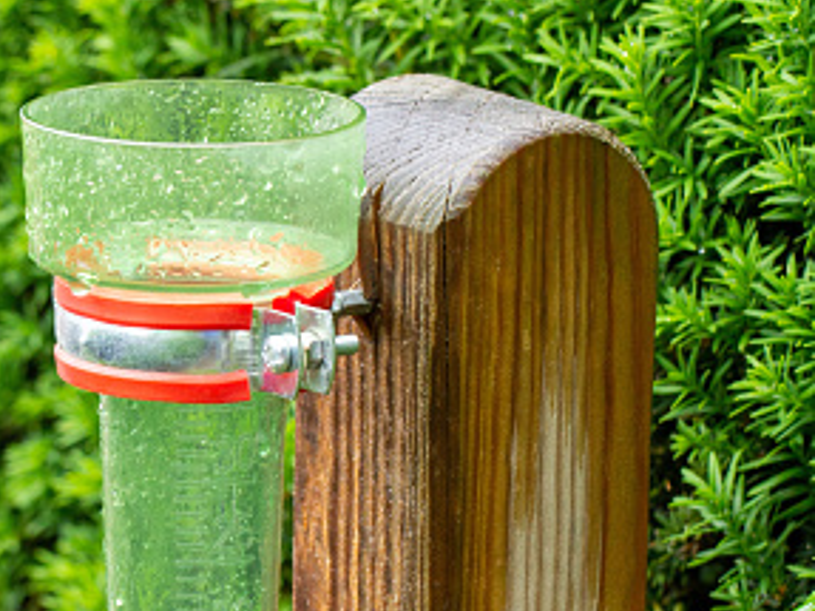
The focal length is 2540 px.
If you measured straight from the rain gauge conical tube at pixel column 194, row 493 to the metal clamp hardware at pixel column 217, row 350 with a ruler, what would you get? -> 39 millimeters.
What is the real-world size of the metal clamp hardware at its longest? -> 69 millimeters.
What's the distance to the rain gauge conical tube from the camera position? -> 604 millimeters.
